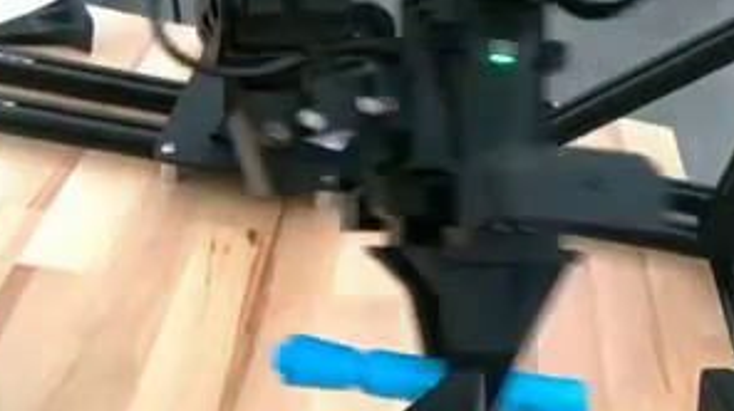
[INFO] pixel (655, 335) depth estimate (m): 0.541
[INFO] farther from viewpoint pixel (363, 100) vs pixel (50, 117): pixel (50, 117)
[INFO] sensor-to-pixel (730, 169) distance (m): 0.574
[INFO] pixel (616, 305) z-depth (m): 0.559
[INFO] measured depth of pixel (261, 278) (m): 0.537
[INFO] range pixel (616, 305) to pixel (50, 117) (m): 0.416
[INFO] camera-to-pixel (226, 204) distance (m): 0.586
